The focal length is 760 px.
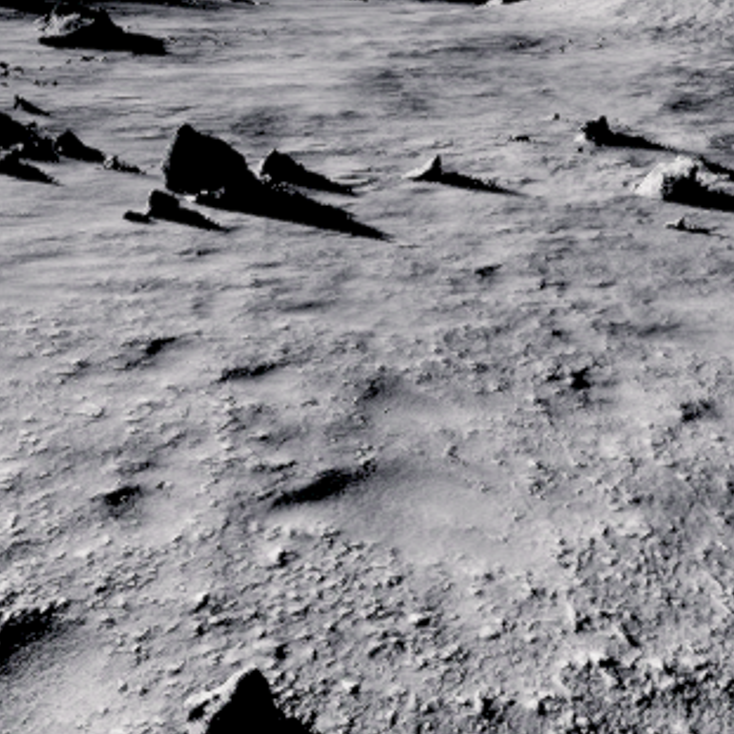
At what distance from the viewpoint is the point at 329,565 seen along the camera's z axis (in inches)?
166

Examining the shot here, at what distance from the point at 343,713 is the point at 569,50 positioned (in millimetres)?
61109

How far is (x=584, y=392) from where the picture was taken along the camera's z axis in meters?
7.34

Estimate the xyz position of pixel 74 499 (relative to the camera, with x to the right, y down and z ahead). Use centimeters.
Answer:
(-180, 80, 443)

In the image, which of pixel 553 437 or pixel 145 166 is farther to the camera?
pixel 145 166

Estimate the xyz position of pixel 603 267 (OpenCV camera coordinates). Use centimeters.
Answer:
(359, -155, 1225)

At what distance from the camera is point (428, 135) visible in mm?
24665

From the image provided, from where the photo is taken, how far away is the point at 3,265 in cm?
920

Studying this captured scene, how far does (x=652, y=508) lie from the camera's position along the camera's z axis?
546cm

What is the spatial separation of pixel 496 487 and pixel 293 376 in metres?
2.20

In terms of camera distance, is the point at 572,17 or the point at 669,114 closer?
the point at 669,114

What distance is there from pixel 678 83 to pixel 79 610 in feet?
144

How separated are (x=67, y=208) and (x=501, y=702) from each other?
478 inches

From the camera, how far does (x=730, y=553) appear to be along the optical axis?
5.06m

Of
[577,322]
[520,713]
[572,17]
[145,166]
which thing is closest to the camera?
[520,713]

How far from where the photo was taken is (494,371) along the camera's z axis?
24.9ft

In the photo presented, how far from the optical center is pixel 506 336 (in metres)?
8.70

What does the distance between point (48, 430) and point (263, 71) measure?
38.0m

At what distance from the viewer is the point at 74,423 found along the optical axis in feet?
17.6

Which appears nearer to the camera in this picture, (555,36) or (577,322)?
(577,322)

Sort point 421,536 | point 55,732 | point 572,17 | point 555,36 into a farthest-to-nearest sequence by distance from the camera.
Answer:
1. point 572,17
2. point 555,36
3. point 421,536
4. point 55,732

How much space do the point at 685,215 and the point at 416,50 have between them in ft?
137

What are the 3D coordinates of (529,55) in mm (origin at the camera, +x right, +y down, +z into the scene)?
(10765, -21242, 53052)
